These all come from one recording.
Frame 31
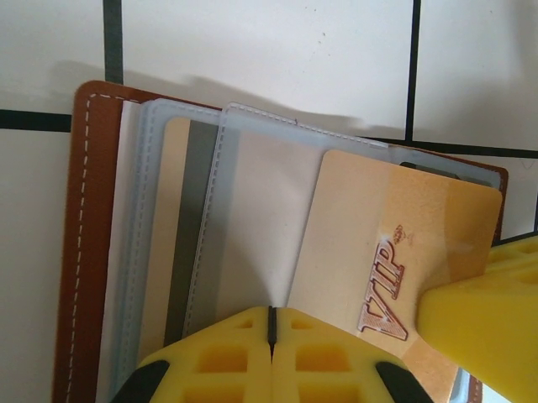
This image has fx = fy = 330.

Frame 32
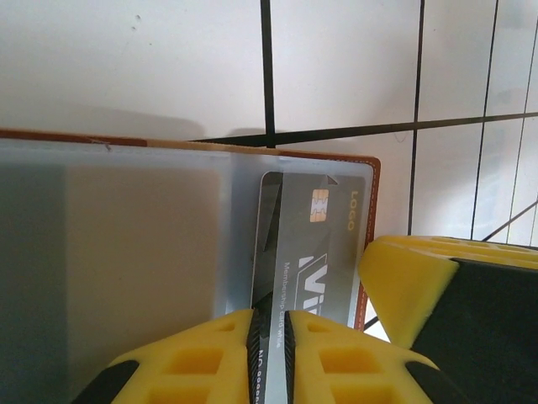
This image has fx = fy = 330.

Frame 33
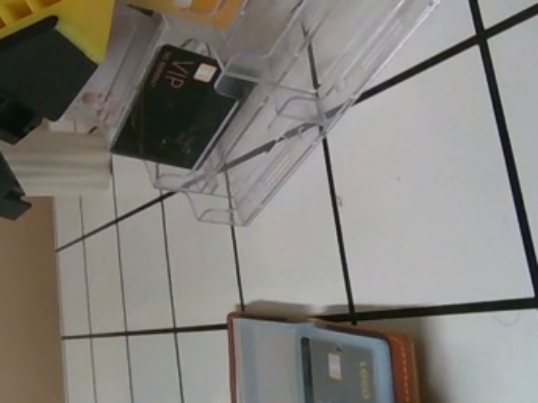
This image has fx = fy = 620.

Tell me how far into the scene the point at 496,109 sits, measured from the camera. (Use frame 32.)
~24.7 cm.

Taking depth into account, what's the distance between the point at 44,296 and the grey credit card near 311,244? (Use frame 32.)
~7.2 cm.

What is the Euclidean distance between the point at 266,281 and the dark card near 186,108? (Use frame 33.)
~11.0 cm.

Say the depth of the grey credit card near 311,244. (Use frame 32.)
~10.7 cm.

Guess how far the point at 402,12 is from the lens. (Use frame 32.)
~14.9 cm.

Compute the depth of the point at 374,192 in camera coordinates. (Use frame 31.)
~9.4 cm.

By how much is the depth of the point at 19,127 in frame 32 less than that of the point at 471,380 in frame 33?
17.6 cm.

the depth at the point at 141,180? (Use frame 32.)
~7.2 cm.

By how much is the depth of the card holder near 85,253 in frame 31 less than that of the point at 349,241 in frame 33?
22.6 cm.

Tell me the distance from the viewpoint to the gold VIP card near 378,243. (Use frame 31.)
~9.6 cm.

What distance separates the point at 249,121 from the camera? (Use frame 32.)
~10.5 cm.

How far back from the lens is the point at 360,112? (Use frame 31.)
~11.1 cm.

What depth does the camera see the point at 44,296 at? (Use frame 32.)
~6.5 cm.

